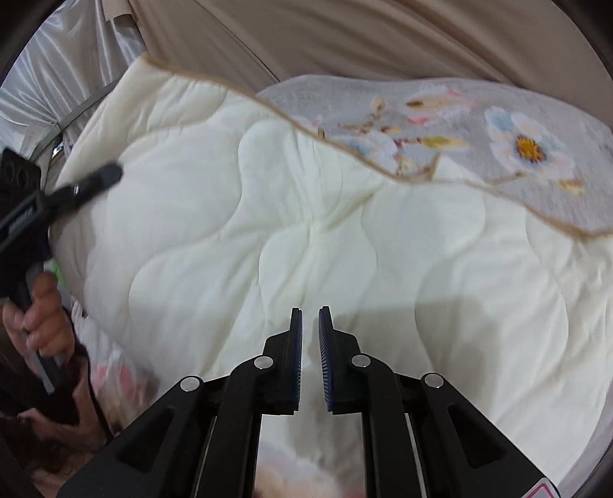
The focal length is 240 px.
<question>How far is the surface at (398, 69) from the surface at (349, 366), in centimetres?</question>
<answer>59.1</answer>
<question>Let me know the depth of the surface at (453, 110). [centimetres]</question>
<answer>28.9</answer>
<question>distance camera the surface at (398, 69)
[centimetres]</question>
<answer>37.9</answer>
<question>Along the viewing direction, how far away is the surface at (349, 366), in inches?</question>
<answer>2.9</answer>
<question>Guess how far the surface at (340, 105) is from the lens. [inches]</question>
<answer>18.1</answer>
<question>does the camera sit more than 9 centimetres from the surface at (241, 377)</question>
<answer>no</answer>
